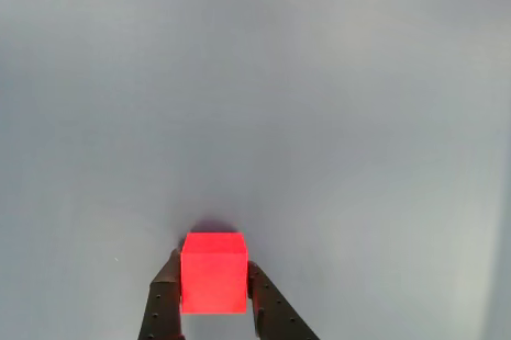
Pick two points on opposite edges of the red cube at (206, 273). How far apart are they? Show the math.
Actual size ≈ 2.9 cm
Opposite edges: (181, 273), (246, 273)
Apparent size = 246 − 181 = 65 px
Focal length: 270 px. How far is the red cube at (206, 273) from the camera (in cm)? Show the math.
Depth = focal length × actual size / apparent size = 270 × 2.9 / 65 = 12.0 cm
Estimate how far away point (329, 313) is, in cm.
15.9
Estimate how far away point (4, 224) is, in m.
0.149
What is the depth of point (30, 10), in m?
0.139
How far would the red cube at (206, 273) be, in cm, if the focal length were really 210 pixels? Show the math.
Depth = focal length × actual size / apparent size = 210 × 2.9 / 65 = 9.4 cm
